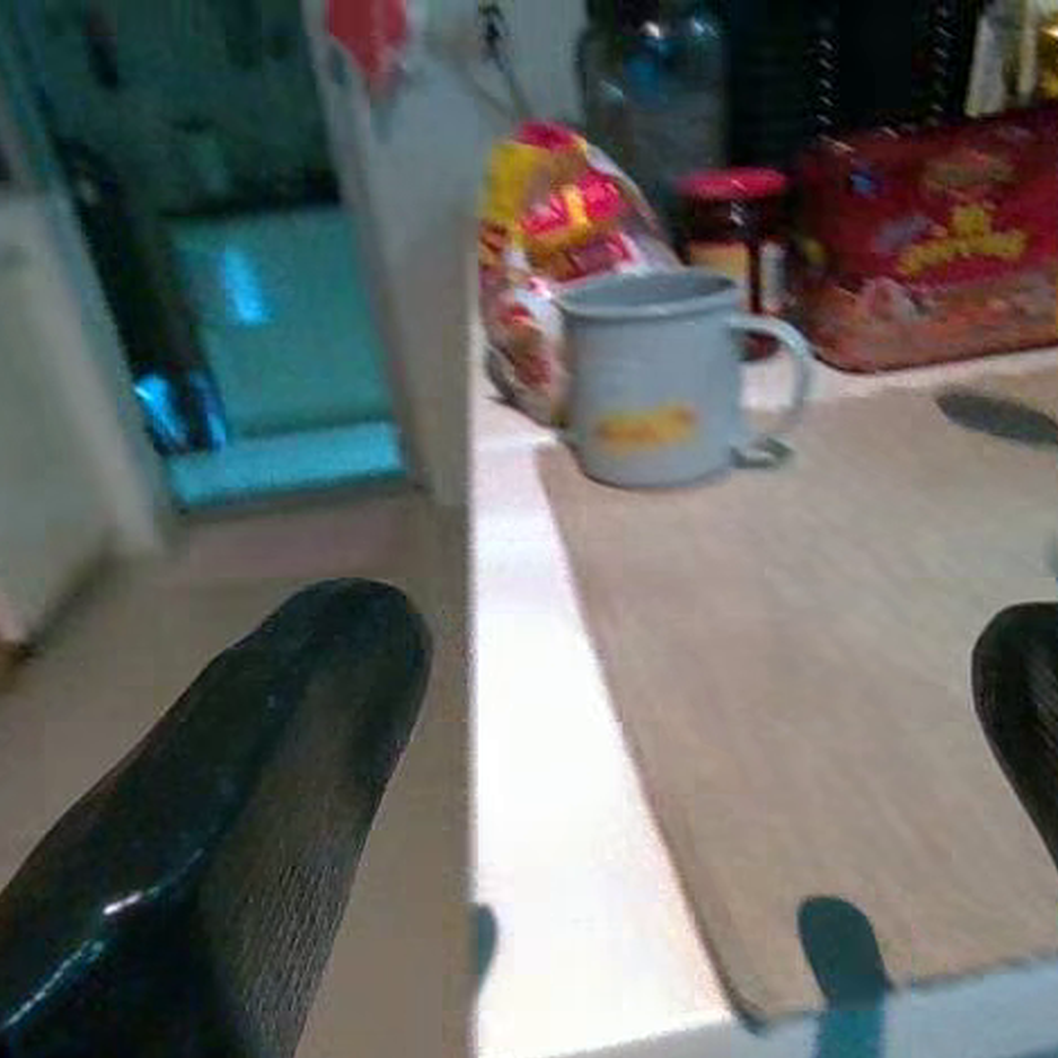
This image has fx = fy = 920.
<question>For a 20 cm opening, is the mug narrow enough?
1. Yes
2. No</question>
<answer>1.</answer>
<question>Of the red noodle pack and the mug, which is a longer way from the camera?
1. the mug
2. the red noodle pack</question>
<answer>2.</answer>
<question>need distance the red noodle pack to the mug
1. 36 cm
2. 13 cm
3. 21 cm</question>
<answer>3.</answer>
